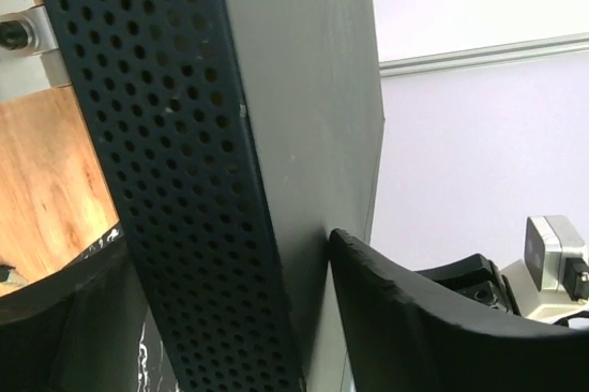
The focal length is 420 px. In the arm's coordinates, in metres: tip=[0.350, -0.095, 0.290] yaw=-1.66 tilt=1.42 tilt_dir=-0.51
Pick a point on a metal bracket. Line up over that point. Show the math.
Metal bracket: pixel (0, 41)
Going straight down, the gripper lands at: (242, 237)
Error right in the picture: about 0.070 m (measured in the arm's xy plane; from this camera angle, the point appears left of the landing spot)
Error up in the picture: about 0.179 m
Picture right, in the arm's axes = (cos(yaw), sin(yaw)) = (cos(-1.66), sin(-1.66)) = (-0.089, -0.996)
Picture up, in the arm's axes = (-sin(yaw), cos(yaw)) = (0.996, -0.089)
Move = error right * picture right + error up * picture up = 0.070 * (-0.089, -0.996) + 0.179 * (0.996, -0.089) = (0.172, -0.086) m
New position = tip + move = (0.350, -0.095) + (0.172, -0.086) = (0.522, -0.181) m
Length of the move = sqrt(0.172^2 + (-0.086)^2) = 0.192 m
Lined up before the move (within 0.02 m)? 0.192 >= 0.02, so no
